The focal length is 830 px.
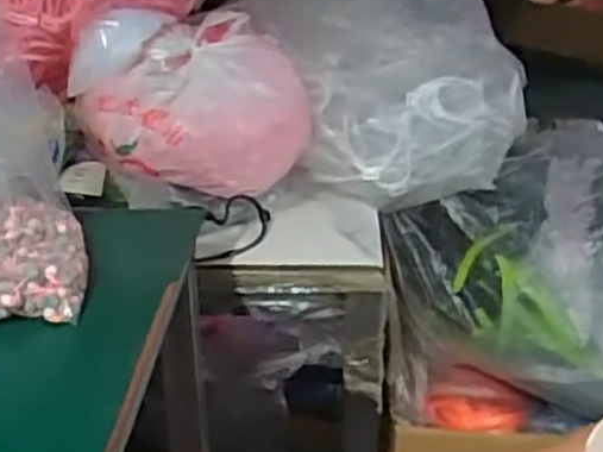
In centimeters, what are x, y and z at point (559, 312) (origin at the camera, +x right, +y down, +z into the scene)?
(26.6, 9.0, 91.2)

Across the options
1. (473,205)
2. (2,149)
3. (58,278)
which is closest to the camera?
(58,278)

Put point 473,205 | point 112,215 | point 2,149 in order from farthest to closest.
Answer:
point 473,205
point 112,215
point 2,149

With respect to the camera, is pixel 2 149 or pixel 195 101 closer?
pixel 2 149

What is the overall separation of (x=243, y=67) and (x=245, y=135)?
0.08 metres

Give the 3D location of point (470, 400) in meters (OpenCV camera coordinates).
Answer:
(0.194, 0.203, 1.007)

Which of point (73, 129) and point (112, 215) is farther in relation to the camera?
point (73, 129)

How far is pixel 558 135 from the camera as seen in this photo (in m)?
1.01

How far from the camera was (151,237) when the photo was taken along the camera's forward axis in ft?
2.79

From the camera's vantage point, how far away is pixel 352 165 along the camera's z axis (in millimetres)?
994

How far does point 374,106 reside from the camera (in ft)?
3.23

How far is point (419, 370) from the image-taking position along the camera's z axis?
1016 mm

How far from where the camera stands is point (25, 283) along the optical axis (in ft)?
2.02

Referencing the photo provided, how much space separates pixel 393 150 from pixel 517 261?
0.586 feet

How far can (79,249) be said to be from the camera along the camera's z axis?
68.8 cm

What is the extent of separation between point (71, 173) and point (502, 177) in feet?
1.51

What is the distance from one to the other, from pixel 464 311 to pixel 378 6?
14.04 inches

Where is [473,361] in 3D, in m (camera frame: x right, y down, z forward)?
(0.199, 0.158, 1.011)

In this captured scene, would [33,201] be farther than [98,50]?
No

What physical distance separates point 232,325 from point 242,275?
63mm

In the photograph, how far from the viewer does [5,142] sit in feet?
2.30

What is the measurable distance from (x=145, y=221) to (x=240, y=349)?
19.1 cm

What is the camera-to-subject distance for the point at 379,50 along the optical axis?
3.303 ft
